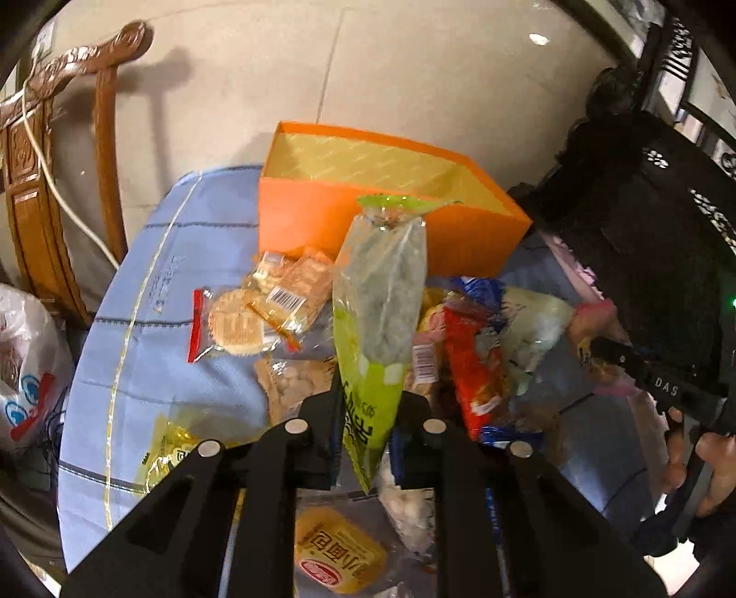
For the spot at pixel (154, 254) and the spot at pixel (431, 109), whose distance to the camera is larger?
spot at pixel (431, 109)

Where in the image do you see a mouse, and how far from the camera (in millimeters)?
not visible

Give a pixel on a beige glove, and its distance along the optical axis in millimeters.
no beige glove in view

depth of the blue tablecloth located at (184, 276)
Measure in millimeters. No need to be exact. Leave out the unit.
279

